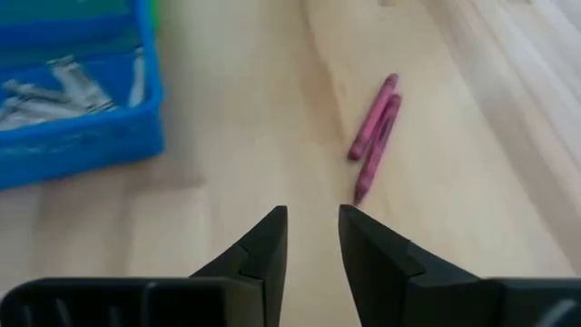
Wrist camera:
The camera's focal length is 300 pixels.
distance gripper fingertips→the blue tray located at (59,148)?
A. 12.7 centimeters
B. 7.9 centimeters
A
